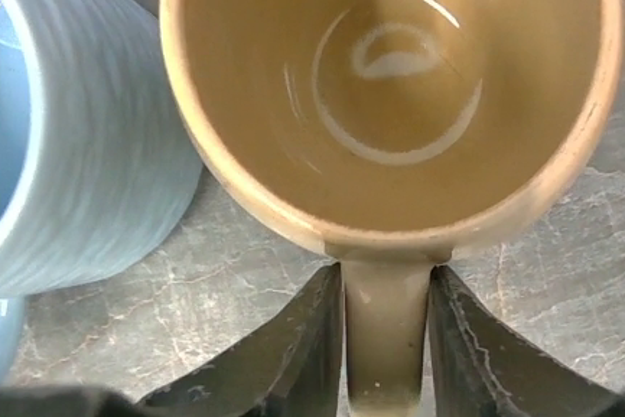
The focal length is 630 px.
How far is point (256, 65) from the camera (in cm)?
14.1
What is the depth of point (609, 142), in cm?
21.0
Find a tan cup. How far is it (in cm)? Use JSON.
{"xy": [391, 16], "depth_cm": 16.6}
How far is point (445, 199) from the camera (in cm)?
13.7
